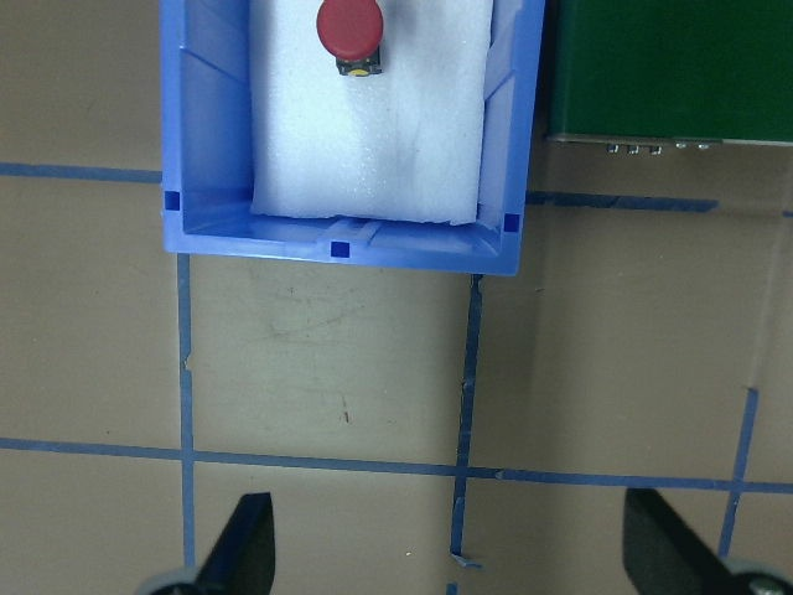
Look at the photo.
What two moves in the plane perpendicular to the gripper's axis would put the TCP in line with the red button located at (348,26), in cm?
It's 4.3 centimeters left and 19.2 centimeters up.
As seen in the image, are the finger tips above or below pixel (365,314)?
In the image, the finger tips are below pixel (365,314).
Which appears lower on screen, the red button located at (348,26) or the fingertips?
In the picture, the fingertips appear lower than the red button located at (348,26).
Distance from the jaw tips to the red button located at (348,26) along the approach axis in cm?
18.8 centimeters from the fingertips.
